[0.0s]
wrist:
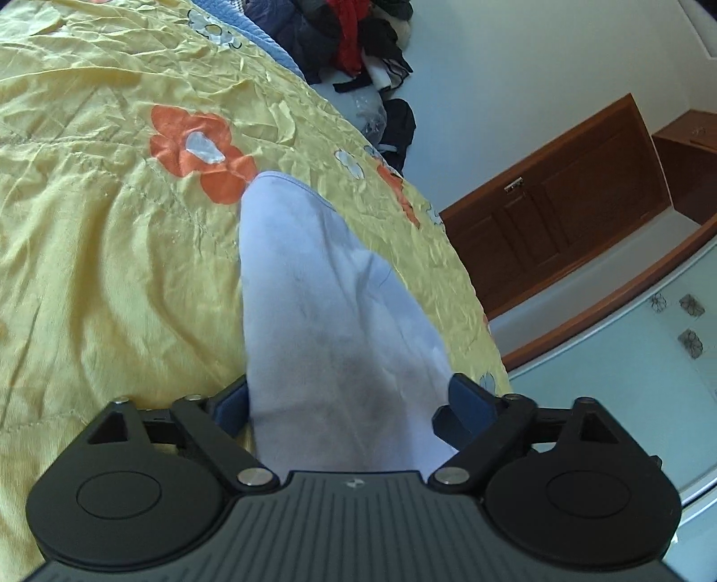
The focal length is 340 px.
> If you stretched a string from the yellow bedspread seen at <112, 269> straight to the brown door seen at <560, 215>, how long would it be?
233.4 cm
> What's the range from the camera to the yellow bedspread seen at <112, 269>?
11.1 cm
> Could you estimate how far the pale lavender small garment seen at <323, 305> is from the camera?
16.4 cm
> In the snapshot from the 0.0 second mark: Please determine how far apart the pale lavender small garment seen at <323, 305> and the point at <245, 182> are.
11.6 cm
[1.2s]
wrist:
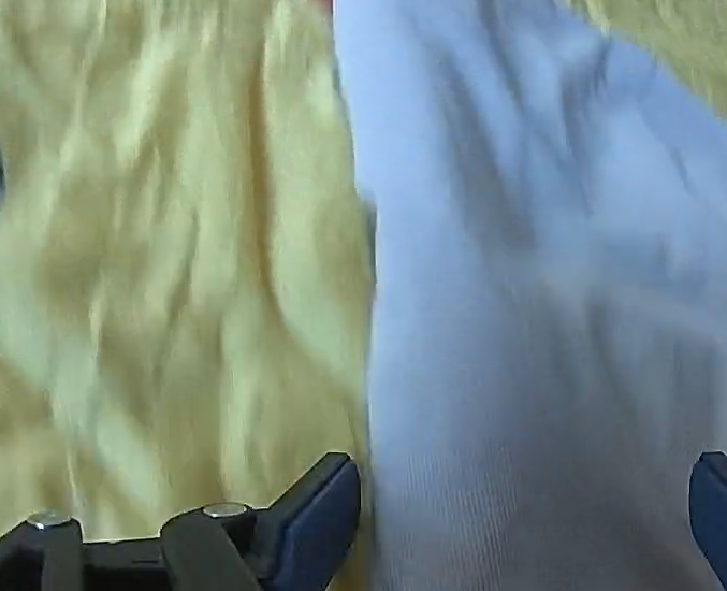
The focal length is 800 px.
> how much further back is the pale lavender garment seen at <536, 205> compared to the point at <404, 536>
6.3 cm
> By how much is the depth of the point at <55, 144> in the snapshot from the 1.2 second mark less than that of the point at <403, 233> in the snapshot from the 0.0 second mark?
30.2 cm
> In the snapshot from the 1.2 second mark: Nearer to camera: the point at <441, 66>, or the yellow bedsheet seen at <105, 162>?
the yellow bedsheet seen at <105, 162>
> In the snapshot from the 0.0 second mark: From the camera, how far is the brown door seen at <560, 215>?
185.9 cm
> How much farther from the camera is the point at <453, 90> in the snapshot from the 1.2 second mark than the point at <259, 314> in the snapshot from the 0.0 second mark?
6.7 cm
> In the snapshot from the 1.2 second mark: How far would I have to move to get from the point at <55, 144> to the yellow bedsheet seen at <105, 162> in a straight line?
1.3 cm
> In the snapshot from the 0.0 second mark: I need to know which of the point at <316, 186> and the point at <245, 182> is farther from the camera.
the point at <316, 186>
